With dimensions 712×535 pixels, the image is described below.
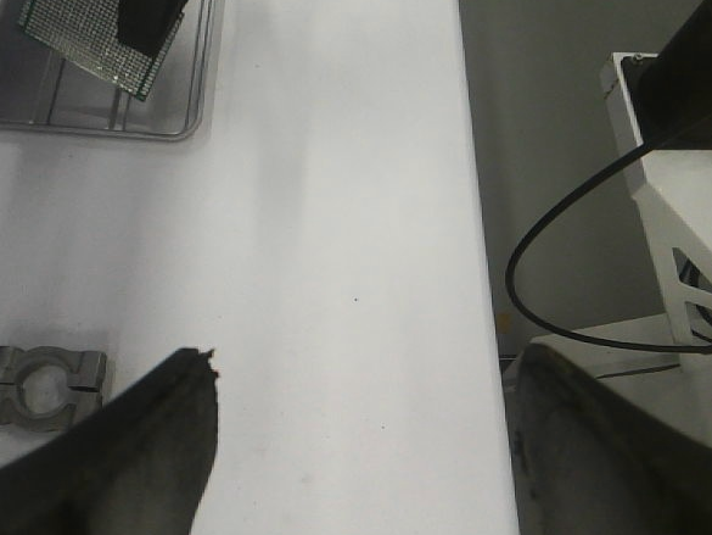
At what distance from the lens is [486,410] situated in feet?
1.08

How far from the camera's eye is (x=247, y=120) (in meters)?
0.38

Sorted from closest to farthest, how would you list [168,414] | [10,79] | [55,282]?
[168,414] → [55,282] → [10,79]

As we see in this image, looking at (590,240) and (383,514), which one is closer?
(383,514)

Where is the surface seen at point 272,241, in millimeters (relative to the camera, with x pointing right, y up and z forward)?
(-50, 15, 352)

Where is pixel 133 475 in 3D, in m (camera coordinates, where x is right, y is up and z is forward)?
(-0.030, -0.028, 0.082)

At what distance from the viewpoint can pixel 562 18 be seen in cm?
135.4

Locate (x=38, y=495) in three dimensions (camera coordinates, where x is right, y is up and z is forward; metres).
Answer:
(-0.035, -0.025, 0.067)

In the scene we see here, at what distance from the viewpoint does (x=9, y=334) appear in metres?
0.31

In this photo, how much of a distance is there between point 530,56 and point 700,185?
1.00 metres

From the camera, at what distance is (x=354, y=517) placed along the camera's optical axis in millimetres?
304

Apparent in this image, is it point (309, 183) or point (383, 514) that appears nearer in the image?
point (383, 514)

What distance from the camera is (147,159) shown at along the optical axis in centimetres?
36.2

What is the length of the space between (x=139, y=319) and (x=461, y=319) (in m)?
0.18

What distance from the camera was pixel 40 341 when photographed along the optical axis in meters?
0.32

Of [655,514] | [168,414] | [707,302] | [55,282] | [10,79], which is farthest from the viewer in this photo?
[707,302]

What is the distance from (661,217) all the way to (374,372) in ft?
0.73

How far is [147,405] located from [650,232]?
397 millimetres

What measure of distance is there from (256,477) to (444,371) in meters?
0.12

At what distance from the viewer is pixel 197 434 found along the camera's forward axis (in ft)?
0.35

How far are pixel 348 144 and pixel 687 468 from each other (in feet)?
1.09

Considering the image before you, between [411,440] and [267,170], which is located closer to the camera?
[411,440]

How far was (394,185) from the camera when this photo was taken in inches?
14.83
